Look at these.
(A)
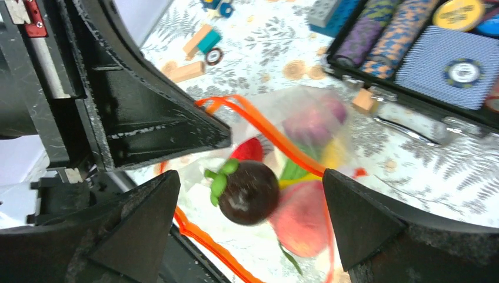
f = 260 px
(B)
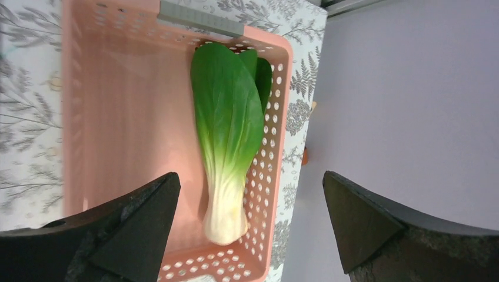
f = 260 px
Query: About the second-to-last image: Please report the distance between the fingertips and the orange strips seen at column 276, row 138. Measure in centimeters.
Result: 4.2 cm
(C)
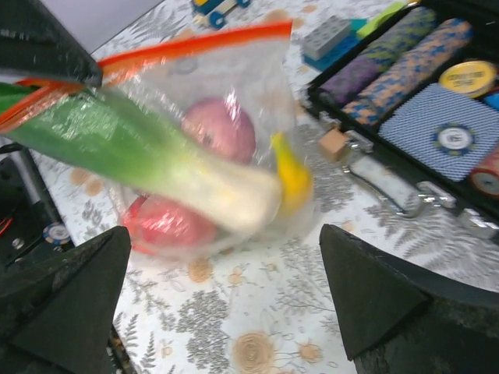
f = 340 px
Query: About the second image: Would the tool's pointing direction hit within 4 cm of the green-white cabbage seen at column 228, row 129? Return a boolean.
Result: false
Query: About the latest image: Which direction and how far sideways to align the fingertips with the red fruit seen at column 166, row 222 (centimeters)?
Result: left by 5.1 cm
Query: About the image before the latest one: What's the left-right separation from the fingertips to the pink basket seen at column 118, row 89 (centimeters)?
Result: left by 14.2 cm
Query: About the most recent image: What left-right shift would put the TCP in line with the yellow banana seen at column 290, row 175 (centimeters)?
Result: right by 5.5 cm
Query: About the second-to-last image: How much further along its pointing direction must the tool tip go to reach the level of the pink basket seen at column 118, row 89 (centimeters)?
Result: 13.7 cm
